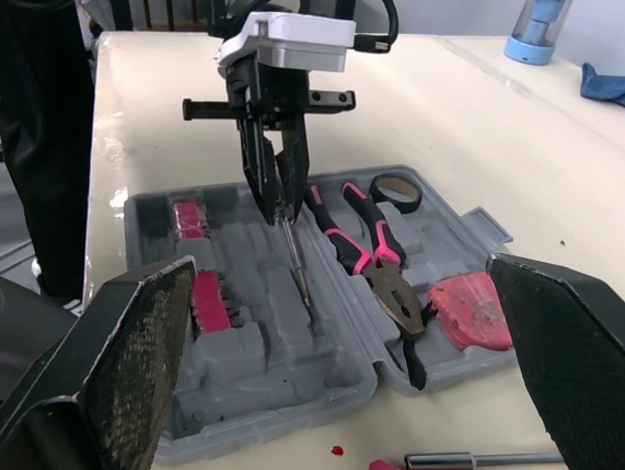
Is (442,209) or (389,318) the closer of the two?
(389,318)

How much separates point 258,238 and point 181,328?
0.23 metres

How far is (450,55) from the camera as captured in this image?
2.524ft

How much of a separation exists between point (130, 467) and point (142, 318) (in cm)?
2.3

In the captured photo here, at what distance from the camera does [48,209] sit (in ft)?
2.65

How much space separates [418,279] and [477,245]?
0.205ft

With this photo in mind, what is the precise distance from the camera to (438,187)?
0.42 meters

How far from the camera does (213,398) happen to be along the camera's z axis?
8.58 inches

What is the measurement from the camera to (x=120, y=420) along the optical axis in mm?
62

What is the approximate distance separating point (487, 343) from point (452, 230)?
11.2 cm

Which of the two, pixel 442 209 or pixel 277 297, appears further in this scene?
pixel 442 209

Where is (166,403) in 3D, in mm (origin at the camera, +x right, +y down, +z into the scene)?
(-28, 32, 79)

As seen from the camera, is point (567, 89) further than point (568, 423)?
Yes

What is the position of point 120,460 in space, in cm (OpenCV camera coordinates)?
(-2.8, 3.3, 6.1)

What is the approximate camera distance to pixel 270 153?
0.905 ft

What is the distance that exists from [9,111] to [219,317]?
2.374 feet

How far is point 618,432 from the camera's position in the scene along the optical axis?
2.44 inches

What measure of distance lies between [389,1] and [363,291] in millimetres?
166

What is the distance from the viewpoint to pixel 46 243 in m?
0.86

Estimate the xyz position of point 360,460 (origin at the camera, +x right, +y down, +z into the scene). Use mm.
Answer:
(23, 109, 205)

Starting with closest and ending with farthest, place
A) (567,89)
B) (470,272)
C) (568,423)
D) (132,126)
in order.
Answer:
(568,423)
(470,272)
(132,126)
(567,89)

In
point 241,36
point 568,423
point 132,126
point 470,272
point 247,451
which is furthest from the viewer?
point 132,126

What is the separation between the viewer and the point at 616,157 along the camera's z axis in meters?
0.52
